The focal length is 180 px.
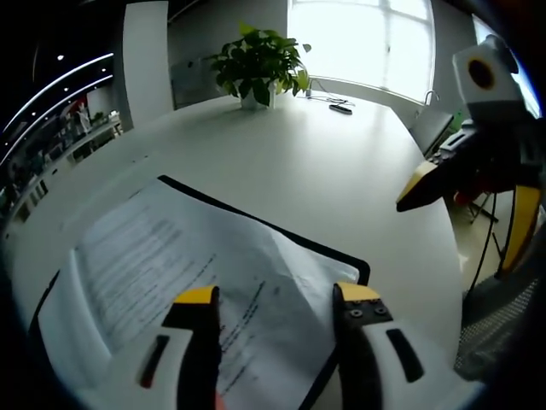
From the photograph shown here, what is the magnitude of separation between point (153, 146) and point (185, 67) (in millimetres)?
3064

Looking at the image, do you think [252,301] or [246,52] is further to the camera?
[246,52]

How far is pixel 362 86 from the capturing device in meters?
1.517

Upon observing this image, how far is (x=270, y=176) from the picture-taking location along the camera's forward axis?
0.250 metres

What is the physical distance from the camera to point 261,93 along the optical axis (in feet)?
1.651

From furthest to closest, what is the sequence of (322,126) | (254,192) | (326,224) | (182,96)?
(182,96) > (322,126) > (254,192) > (326,224)

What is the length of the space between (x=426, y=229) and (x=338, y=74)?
7.166 feet

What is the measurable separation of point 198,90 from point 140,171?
2.975 meters

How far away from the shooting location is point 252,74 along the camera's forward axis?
0.489 metres

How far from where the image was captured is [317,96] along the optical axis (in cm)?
100.7

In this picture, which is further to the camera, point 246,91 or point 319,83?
point 319,83

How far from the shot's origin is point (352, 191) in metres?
0.224

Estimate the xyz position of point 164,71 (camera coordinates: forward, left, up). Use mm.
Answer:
(1706, 1636, 1972)

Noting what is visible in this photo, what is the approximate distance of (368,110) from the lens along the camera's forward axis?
30.99 inches

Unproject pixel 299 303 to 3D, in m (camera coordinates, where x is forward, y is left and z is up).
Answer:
(0.107, -0.016, -0.066)

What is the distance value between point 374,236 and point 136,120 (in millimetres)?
2826

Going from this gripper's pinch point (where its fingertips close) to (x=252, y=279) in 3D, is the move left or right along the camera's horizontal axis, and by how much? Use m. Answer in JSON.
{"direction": "left", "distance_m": 0.021}

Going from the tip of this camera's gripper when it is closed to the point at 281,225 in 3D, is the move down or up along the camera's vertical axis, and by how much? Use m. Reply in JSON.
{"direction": "up", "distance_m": 0.039}

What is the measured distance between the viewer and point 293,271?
0.126 metres

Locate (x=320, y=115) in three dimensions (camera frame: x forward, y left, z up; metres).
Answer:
(0.553, -0.155, 0.308)

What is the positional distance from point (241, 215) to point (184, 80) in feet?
11.181

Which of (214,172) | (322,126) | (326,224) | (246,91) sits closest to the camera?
(326,224)

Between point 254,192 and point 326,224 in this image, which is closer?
point 326,224

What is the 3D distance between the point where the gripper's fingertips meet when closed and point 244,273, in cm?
3.0

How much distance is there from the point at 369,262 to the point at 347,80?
220.5 cm

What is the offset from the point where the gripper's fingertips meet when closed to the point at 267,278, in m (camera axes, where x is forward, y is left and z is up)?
(0.008, 0.009, 0.005)

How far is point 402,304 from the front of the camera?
108 millimetres
